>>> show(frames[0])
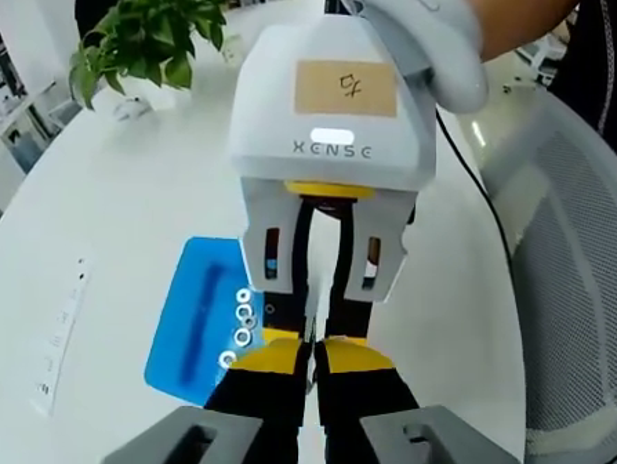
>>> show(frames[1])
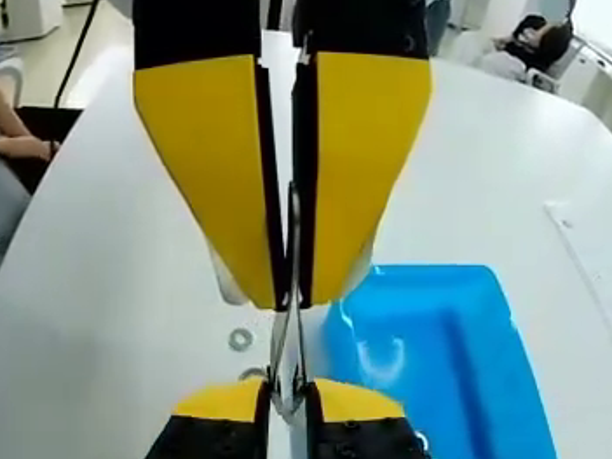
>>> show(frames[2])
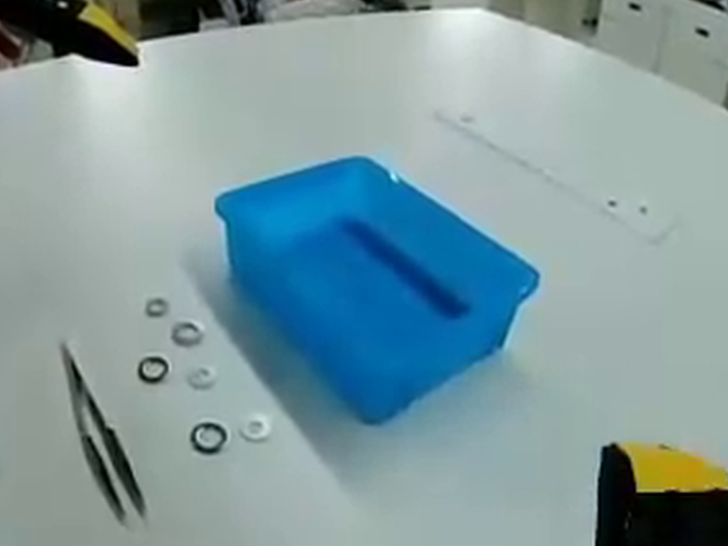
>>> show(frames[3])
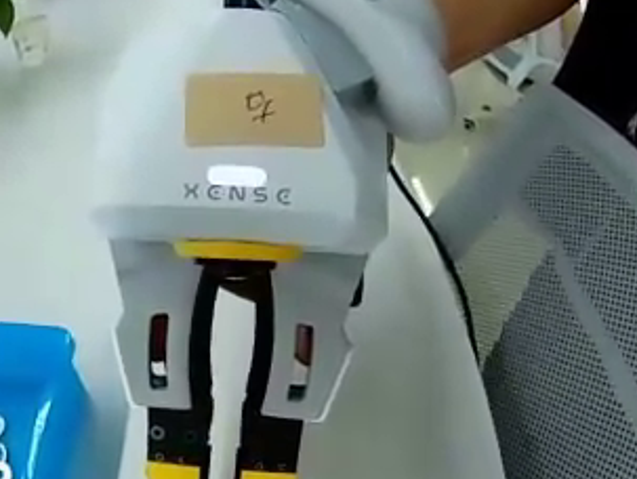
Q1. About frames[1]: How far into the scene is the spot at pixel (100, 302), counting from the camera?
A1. 22.3 centimetres.

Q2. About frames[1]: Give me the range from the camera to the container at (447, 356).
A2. 24.2 centimetres.

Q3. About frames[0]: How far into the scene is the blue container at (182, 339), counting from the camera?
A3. 27.6 centimetres.

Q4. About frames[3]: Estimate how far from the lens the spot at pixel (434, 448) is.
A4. 23.3 centimetres.

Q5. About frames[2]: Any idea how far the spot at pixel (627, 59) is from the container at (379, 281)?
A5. 248.2 centimetres.

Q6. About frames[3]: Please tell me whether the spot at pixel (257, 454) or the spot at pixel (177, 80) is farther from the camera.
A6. The spot at pixel (257, 454).

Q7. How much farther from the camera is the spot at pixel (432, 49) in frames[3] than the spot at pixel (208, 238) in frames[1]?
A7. 2.3 centimetres.

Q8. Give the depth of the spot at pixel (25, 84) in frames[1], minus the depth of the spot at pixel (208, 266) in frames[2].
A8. 134.8 centimetres.

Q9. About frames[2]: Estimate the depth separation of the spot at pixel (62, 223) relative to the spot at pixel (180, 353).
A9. 7.9 centimetres.

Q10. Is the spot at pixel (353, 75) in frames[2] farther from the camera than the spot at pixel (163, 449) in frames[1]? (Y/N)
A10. Y.

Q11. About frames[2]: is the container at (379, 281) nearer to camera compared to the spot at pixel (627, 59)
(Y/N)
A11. Y.

